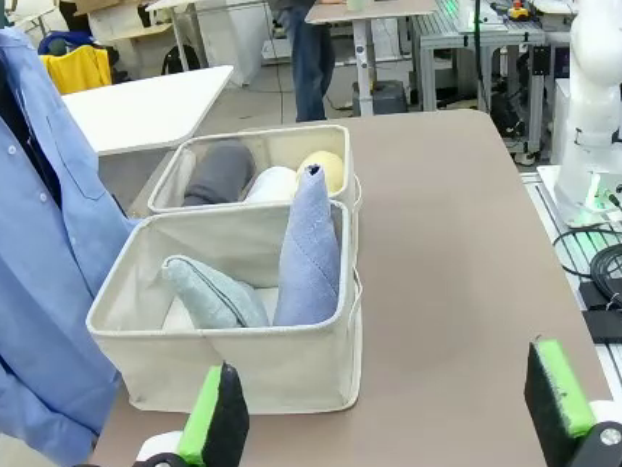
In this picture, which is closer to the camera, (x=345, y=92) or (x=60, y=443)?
(x=60, y=443)

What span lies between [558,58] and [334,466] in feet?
8.48

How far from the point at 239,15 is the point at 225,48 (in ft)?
0.94

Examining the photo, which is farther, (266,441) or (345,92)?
(345,92)

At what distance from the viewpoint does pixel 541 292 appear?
65.8 cm

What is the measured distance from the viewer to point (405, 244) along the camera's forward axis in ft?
2.58

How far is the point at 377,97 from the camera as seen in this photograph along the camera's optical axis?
2995 mm

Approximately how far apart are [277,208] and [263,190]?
157mm

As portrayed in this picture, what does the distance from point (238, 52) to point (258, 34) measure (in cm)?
36.9

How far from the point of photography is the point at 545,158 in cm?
259.3

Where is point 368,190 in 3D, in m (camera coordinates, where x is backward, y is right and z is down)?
(-0.918, 0.102, -0.075)

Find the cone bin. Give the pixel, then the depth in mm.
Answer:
[231,347], 504 mm

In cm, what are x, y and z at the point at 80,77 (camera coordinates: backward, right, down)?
(-248.6, -121.1, -80.3)

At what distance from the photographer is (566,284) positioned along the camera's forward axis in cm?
65.9

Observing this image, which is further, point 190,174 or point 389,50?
point 389,50

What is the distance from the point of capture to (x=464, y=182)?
2.947 ft

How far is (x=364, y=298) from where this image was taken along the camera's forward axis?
0.70m

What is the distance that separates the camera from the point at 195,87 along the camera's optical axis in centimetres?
157.9
